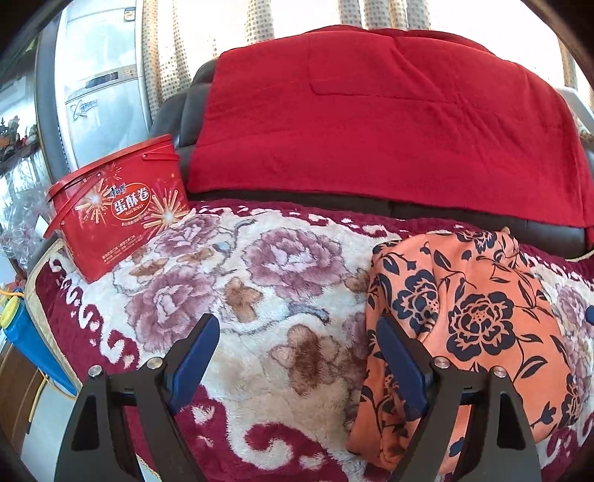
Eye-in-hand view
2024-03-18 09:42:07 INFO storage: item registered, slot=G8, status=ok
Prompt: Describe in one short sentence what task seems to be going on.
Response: The robot seems to be handling or folding a piece of patterned orange fabric.

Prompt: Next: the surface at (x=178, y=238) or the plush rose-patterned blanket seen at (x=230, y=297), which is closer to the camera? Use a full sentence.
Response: In this photo, of the surface at (x=178, y=238) and the plush rose-patterned blanket seen at (x=230, y=297), the one closer to the camera is the plush rose-patterned blanket seen at (x=230, y=297).

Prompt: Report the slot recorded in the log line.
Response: Slot G8

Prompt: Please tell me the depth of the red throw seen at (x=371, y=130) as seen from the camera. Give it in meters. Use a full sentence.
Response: The scene depth at the red throw seen at (x=371, y=130) is 0.41 meters.

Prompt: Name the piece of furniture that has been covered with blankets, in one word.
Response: Sofa

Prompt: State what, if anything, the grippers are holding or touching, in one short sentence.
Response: The left gripper is holding nothing, and the right one is at the edge of the orange cloth with dark flowers.

